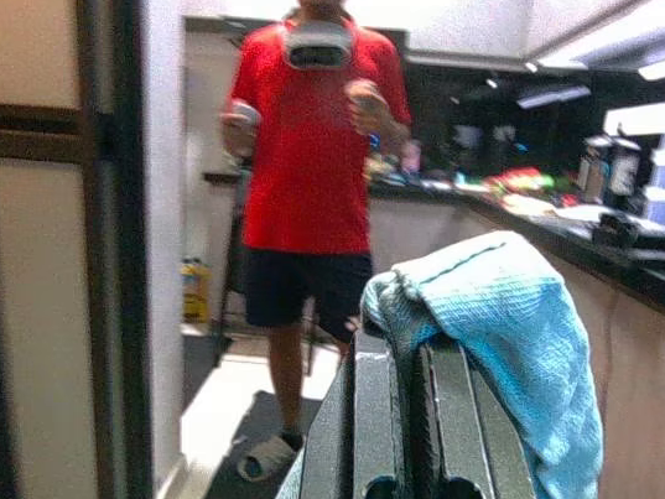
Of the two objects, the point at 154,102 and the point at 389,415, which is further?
the point at 154,102

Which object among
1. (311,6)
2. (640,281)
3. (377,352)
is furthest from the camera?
(311,6)

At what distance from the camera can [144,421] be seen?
106.5 cm

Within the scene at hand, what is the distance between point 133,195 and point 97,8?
318 millimetres

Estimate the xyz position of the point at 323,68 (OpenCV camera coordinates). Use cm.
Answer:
(-1.9, -41.8, 119.0)

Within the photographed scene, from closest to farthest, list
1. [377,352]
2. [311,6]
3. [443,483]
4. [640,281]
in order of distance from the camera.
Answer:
[443,483], [377,352], [640,281], [311,6]

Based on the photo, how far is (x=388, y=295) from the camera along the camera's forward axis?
9.6 centimetres

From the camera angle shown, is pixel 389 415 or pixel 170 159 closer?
pixel 389 415

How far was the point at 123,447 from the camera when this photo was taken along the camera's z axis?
3.455 feet

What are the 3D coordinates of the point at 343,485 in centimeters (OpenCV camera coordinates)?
(0.2, 3.2, 6.8)

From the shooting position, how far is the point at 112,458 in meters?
0.97

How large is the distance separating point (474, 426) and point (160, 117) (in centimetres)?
109.7

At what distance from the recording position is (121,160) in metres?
0.94

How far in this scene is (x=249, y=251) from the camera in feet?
4.36

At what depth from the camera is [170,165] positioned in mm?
1131

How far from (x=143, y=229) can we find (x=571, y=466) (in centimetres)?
98.6

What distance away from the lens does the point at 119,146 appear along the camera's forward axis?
0.94 m

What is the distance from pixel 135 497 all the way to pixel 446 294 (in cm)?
122.0

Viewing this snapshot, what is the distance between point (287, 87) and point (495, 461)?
120.9cm

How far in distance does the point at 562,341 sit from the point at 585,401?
0.02 meters

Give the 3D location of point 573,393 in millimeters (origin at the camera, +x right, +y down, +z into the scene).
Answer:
(48, 28, 99)

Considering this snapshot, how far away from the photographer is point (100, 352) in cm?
92.7

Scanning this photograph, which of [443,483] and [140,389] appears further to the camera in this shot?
[140,389]
